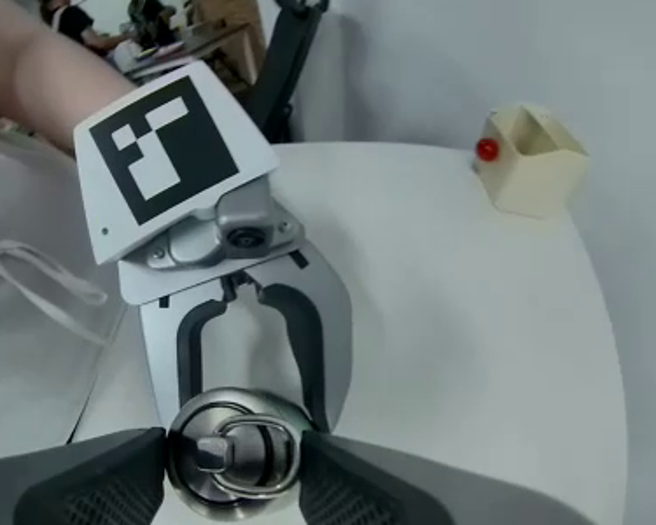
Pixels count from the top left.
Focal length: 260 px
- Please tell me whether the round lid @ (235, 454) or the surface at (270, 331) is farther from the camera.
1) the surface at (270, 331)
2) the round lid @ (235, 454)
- 1
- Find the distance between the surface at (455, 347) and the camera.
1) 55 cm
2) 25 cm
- 2
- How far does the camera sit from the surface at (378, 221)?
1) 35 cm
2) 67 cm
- 1
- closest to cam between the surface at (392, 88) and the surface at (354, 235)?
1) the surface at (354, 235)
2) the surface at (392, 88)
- 1
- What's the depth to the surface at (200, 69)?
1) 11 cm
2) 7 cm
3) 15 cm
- 1
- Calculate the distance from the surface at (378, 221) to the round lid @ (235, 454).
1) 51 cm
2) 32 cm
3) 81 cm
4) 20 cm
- 2
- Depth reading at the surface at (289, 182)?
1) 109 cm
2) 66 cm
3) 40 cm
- 3
